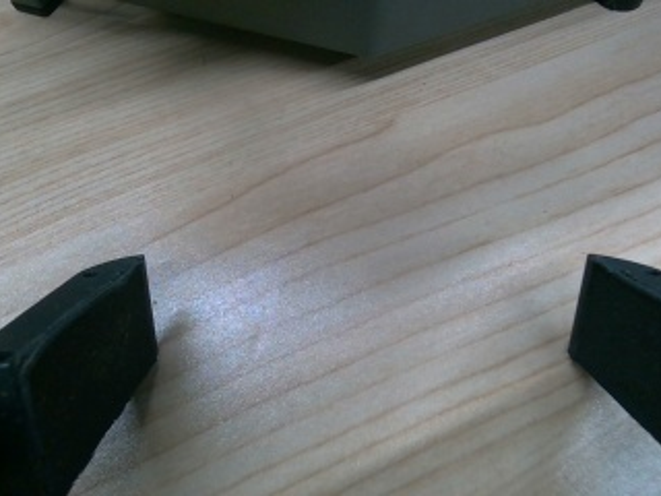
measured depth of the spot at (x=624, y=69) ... 167 mm.
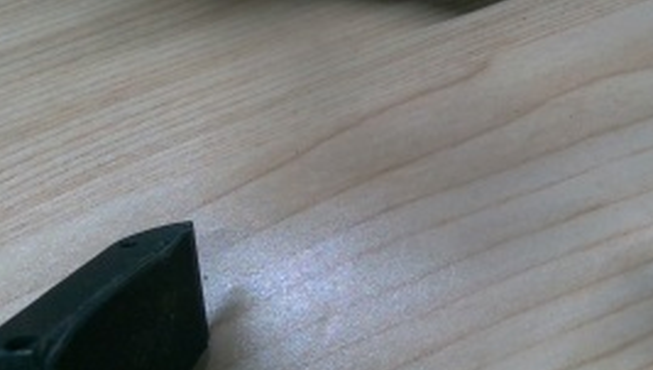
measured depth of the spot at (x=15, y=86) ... 165 mm.
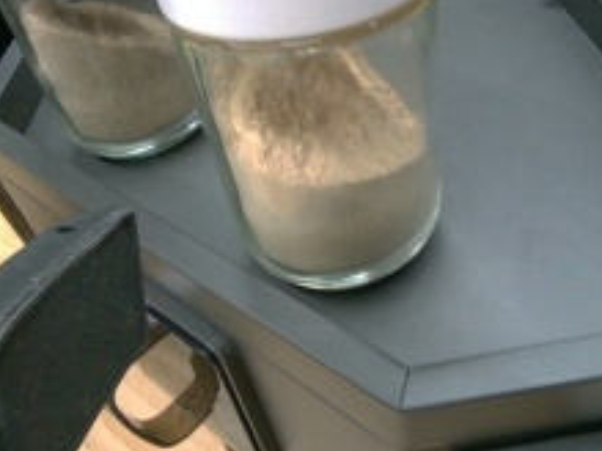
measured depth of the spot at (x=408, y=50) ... 104 mm.
